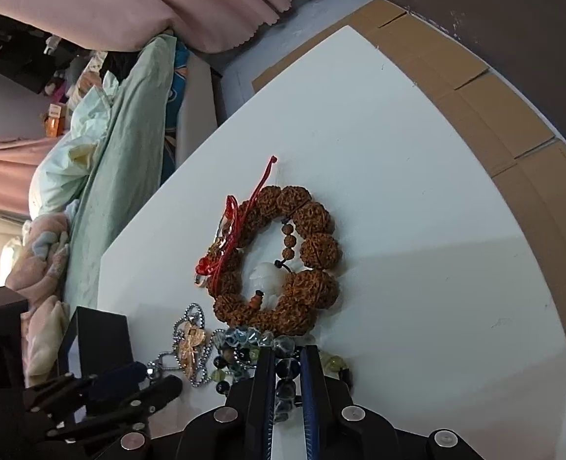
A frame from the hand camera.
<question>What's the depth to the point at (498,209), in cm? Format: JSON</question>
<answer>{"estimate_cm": 10.2}</answer>
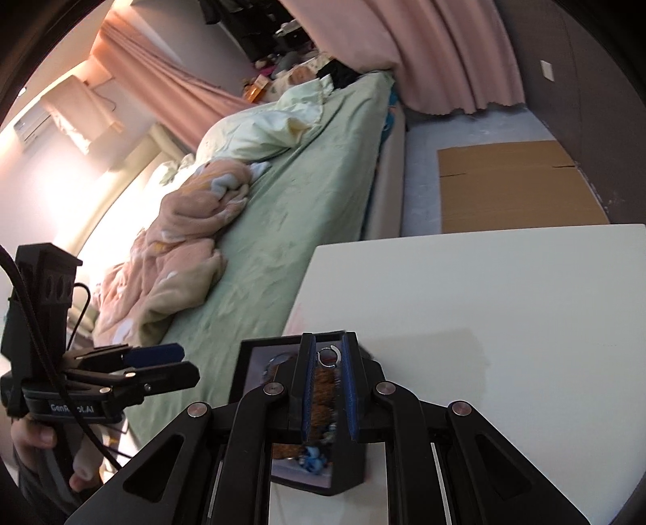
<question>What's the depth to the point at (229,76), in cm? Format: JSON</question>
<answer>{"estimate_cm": 148.2}</answer>
